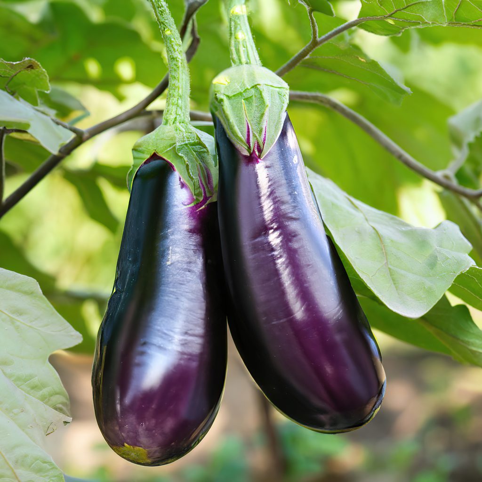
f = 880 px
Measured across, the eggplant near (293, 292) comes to 6 centimeters.
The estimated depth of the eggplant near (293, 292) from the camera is 44 centimeters.
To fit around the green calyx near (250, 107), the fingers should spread 4 centimeters.
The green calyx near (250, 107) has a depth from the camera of 47 centimeters.
